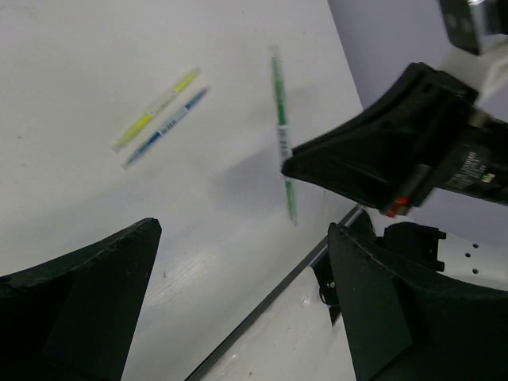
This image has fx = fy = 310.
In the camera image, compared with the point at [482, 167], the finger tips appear lower.
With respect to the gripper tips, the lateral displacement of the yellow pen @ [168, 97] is 9.3 cm to the left.
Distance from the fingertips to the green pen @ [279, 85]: 39.0 cm.
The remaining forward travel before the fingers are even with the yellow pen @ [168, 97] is 22.5 cm.
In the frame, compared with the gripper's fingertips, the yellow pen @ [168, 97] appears higher.
